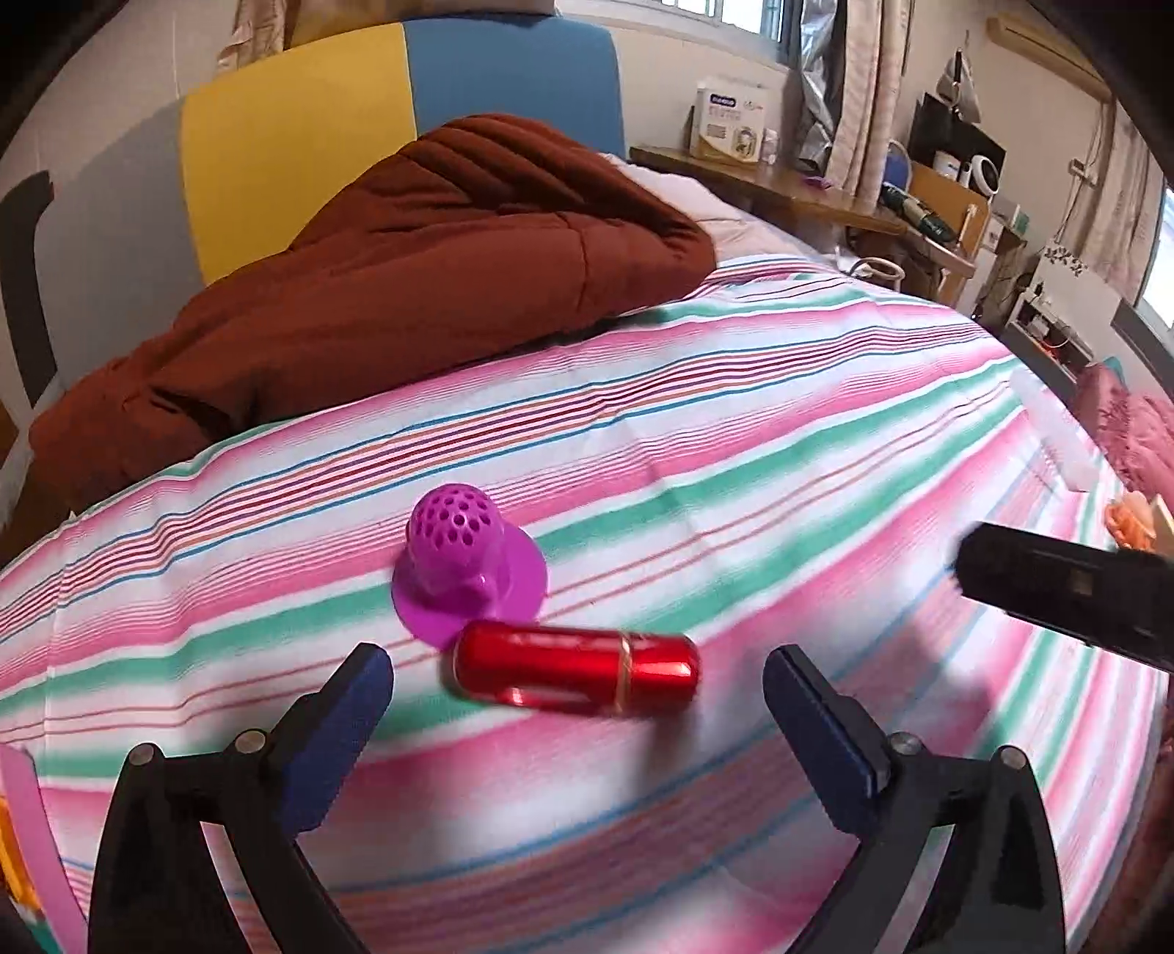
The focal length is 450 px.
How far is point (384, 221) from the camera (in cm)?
30.1
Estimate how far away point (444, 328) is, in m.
0.208
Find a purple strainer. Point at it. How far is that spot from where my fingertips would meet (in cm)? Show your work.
Where the fingertips would meet: pixel (576, 629), depth ≈ 13.1 cm
Purple strainer: pixel (467, 564), depth ≈ 12.7 cm
Forward = object depth - fingertip depth = 12.7 - 13.1 = -0.4 cm
Right of the fingertips ≈ -3.1 cm
Down from the fingertips ≈ -2.0 cm
Straight-line distance = √(forward² + right² + down²) = √((-0.4)² + (-3.1)² + (-2.0)²) = 3.7 cm
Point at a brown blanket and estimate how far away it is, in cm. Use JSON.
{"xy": [495, 236], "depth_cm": 21.0}
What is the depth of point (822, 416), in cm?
22.7
